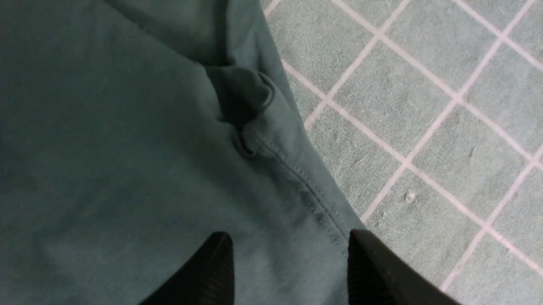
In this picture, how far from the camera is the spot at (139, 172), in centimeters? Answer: 16.7 cm
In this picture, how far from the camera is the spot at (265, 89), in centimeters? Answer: 15.5 cm
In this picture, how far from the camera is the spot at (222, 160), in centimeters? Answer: 16.8 cm
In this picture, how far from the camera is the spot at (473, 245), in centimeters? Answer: 18.1 cm
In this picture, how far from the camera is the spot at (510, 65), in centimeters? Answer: 18.8 cm
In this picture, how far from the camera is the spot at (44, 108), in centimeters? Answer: 16.6 cm
